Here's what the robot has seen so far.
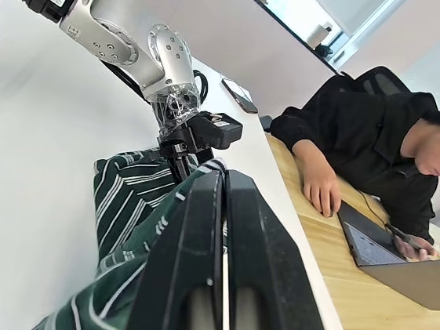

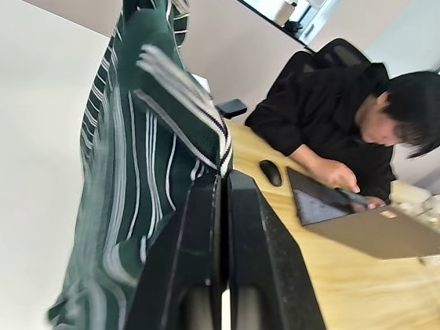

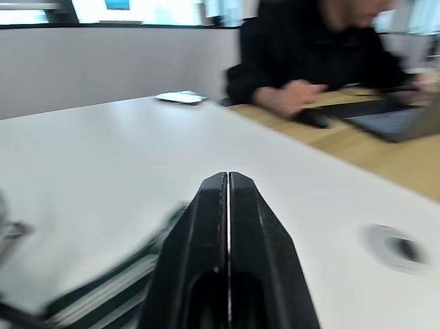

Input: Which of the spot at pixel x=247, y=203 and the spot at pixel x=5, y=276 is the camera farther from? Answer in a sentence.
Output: My answer is the spot at pixel x=5, y=276.
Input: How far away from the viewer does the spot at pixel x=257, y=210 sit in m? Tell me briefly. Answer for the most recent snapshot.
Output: Roughly 0.067 m from the viewpoint.
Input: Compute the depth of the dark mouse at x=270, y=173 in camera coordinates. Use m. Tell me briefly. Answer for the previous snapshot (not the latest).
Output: Around 0.728 m.
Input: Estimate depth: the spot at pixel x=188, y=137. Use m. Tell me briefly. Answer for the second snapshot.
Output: Approximately 0.104 m.
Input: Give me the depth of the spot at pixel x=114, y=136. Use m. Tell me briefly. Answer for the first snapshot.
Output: Close to 0.369 m.
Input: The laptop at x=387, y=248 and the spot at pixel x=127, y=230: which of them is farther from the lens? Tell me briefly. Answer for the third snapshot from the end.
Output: The laptop at x=387, y=248, I'd say.
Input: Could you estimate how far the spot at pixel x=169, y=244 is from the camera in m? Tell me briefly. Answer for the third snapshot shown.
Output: About 0.061 m from the camera.
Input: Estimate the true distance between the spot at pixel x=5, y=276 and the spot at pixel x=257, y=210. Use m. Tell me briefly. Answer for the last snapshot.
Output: ~0.271 m
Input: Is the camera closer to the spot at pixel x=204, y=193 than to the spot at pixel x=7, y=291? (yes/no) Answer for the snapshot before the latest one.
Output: Yes.
